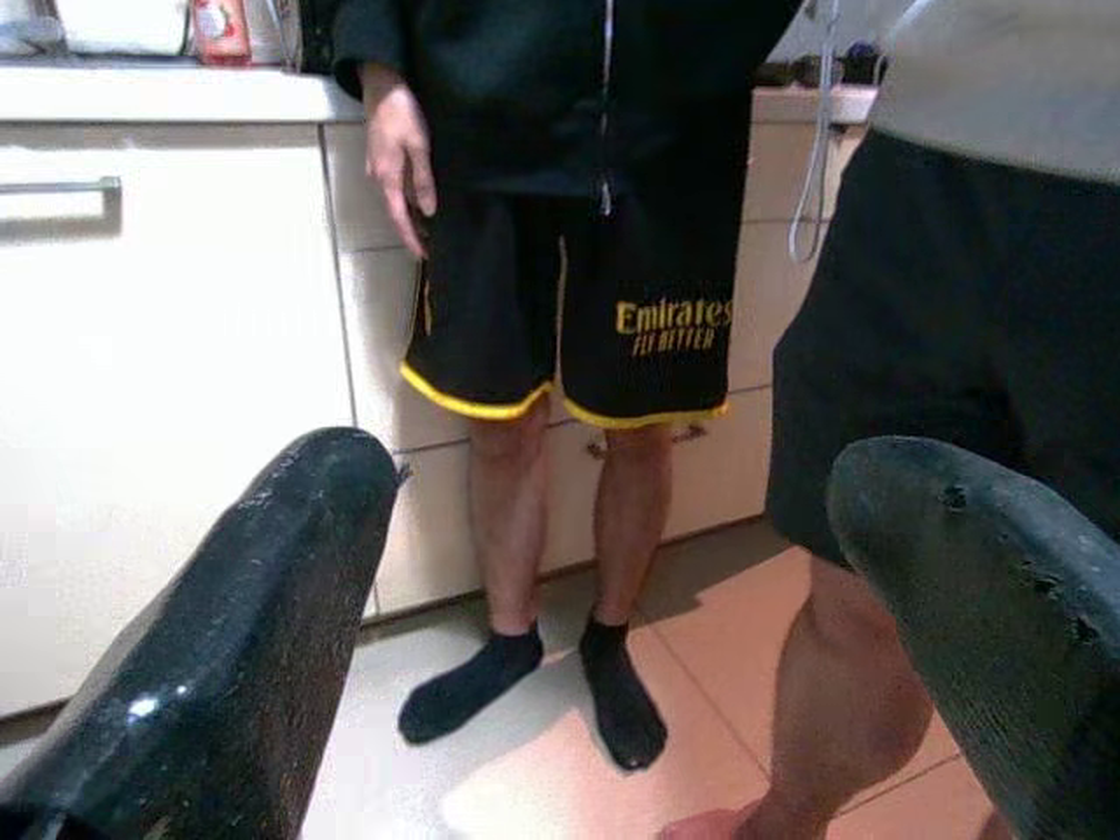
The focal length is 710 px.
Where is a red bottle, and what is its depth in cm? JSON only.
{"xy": [228, 42], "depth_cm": 91.3}
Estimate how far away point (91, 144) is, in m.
0.61
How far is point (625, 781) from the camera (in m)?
0.85
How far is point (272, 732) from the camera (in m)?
0.06
